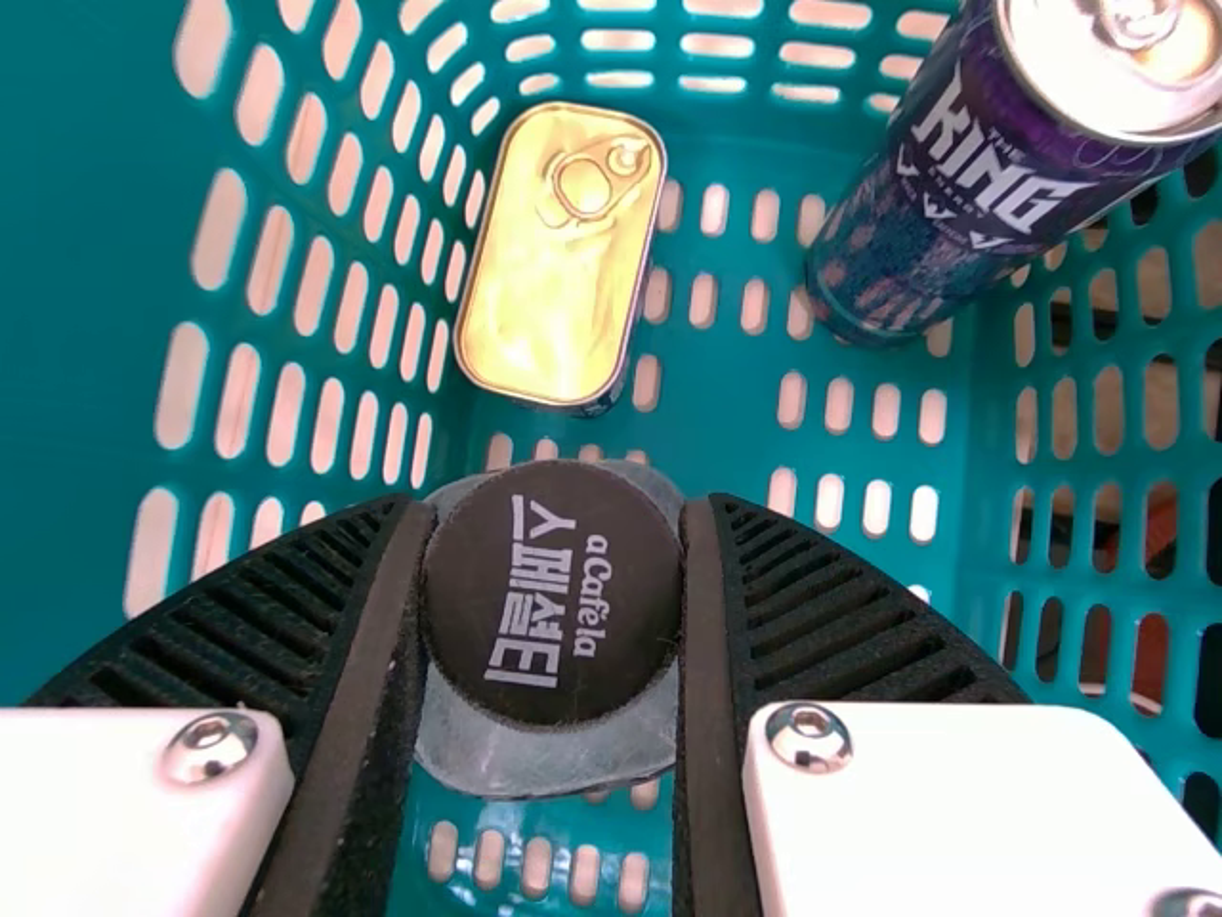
the gold-lidded tin actual length = 4.1 inches.
